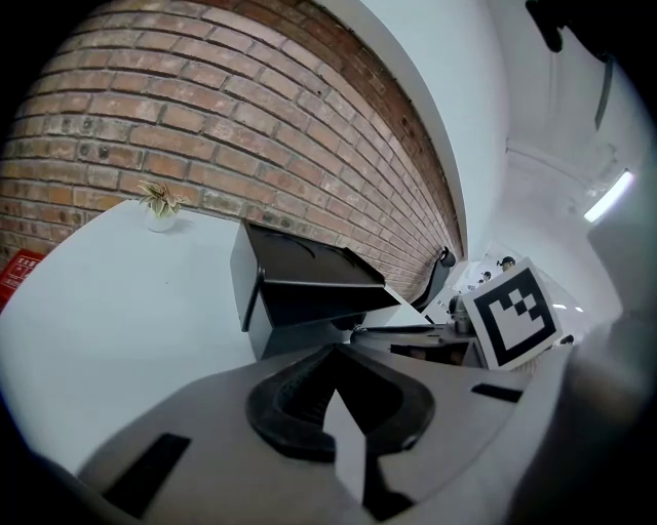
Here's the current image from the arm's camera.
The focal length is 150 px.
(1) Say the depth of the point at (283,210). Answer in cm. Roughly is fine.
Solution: 45 cm.
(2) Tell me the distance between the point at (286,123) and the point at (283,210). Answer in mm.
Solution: 248 mm.
